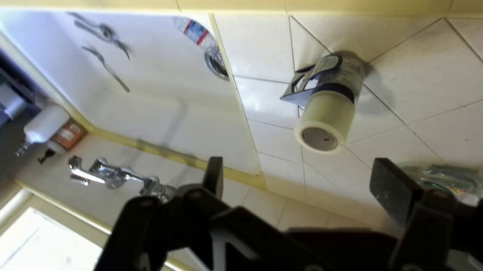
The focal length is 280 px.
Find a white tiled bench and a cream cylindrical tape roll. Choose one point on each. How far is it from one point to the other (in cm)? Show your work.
White tiled bench: pixel (445, 67), depth ~ 29.4 cm
Cream cylindrical tape roll: pixel (328, 115), depth ~ 29.7 cm
Gap in the image plane ~ 13.3 cm
Depth gap = 29.7 - 29.4 = 0.3 cm
Total distance = sqrt(gap in the image plane**2 + depth gap**2) = sqrt(13.3**2 + 0.3**2) = 13.3 cm
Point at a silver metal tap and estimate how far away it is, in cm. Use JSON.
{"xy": [112, 180], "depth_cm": 83.1}
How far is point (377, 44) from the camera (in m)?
0.309
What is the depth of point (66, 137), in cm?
103.3
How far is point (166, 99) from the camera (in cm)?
97.9
